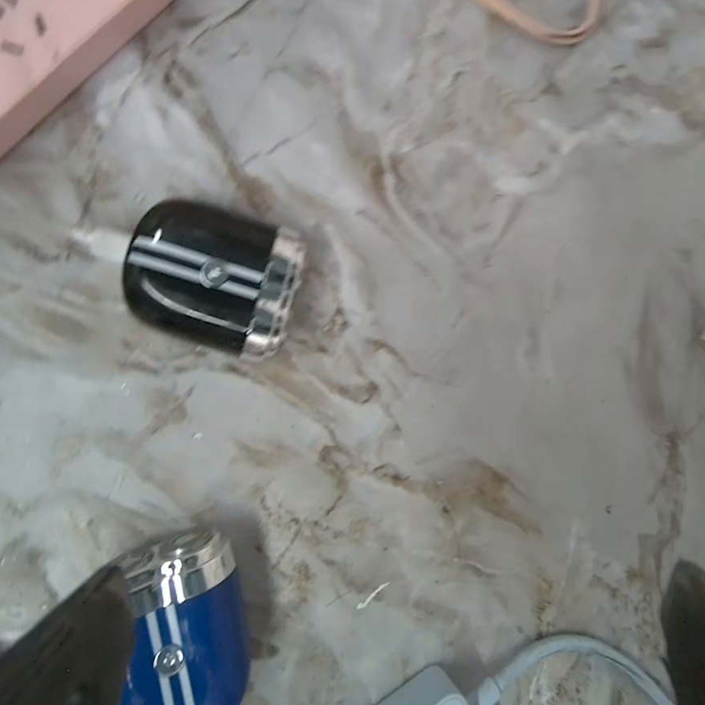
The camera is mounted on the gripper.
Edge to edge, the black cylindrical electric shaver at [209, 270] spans 6.8 centimetres.
